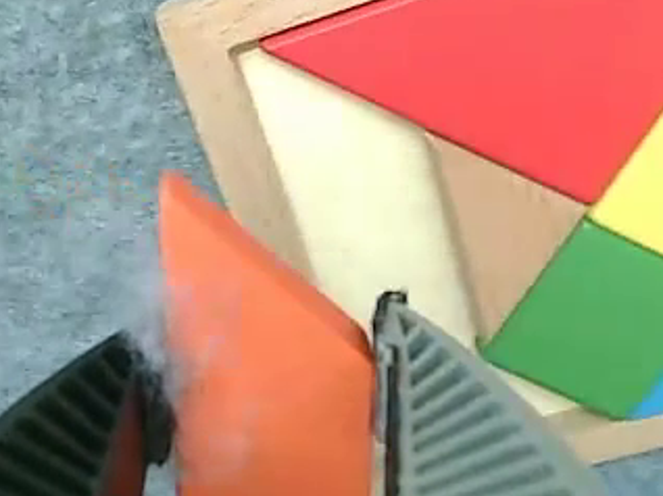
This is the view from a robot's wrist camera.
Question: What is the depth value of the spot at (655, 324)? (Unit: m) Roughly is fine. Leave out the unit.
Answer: 0.19

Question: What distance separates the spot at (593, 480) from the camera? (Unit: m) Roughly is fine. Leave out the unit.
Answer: 0.10

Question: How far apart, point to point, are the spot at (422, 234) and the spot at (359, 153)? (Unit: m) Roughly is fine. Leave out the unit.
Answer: 0.02

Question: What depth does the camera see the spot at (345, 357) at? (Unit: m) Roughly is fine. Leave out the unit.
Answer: 0.13

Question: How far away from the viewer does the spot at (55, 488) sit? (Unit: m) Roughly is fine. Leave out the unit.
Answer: 0.10

